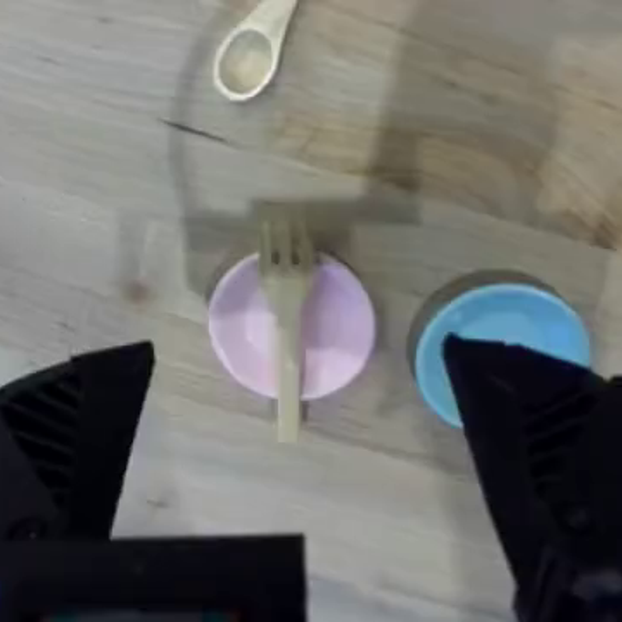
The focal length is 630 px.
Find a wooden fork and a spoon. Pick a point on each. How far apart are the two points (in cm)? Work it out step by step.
Wooden fork: at (287, 253), depth ≈ 28.3 cm
Spoon: at (247, 54), depth ≈ 26.2 cm
Offset in the image plane ≈ 8.2 cm
Depth offset = 28.3 − 26.2 = 2.1 cm
Total distance = √(offset in the image plane² + depth offset²) = √(8.2² + 2.1²) = 8.5 cm
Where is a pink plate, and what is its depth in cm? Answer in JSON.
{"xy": [341, 322], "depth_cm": 29.7}
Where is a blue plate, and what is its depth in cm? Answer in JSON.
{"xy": [514, 313], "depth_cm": 28.8}
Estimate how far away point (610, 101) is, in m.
0.256
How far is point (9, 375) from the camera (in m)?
0.339
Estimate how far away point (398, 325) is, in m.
0.304
